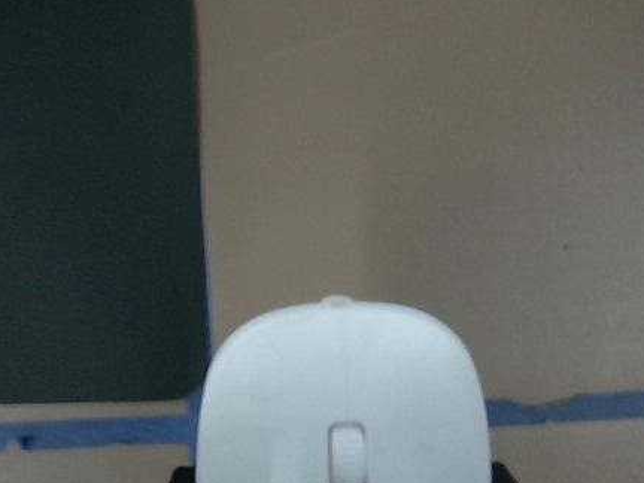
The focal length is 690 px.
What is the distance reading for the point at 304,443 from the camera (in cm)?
13.0

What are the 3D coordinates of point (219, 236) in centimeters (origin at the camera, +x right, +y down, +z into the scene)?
(-3.2, -0.2, 21.5)

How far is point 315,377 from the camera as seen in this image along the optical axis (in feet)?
0.430

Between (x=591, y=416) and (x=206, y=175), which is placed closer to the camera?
(x=206, y=175)

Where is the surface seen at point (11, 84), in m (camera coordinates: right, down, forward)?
(-0.091, -0.046, 0.198)

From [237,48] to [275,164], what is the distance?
3.6 centimetres

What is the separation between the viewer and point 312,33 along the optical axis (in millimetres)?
208

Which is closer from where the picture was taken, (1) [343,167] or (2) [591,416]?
(1) [343,167]

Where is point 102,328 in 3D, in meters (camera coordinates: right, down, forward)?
(-0.069, 0.027, 0.215)

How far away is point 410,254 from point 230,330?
0.205 feet

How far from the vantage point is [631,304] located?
23.3cm

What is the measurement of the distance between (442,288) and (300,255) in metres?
0.047

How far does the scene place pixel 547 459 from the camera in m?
0.239

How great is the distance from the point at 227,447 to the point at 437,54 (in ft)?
0.449

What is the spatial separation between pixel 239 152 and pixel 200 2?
4.5cm

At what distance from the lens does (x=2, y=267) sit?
0.682 ft

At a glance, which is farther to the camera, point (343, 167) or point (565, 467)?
point (565, 467)

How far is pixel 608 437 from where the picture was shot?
0.788ft

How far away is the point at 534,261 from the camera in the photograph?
22.7cm

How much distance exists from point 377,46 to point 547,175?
0.067 metres

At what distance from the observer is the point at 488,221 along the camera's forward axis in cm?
22.3
